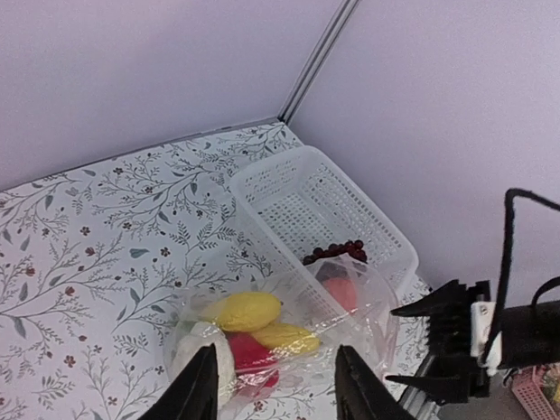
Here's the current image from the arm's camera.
The spot at pixel (144, 128) lies at roughly 570 millimetres from the camera.
The segment joining the spot at pixel (508, 412) and the spot at pixel (292, 298) has a length of 719 millimetres.
Seen from the camera, the spot at pixel (292, 298) lies at a depth of 535 millimetres.
The camera is separated from the spot at pixel (269, 230) by 469 millimetres.
Between the spot at pixel (84, 292) and the spot at pixel (365, 164), the one lying at greater depth is the spot at pixel (365, 164).
Judging by eye, the spot at pixel (508, 412) is 553 millimetres from the camera.
The spot at pixel (172, 168) sits 596 millimetres from the camera.
Going straight from the spot at pixel (269, 230) to the spot at pixel (144, 128) covers 341 millimetres.
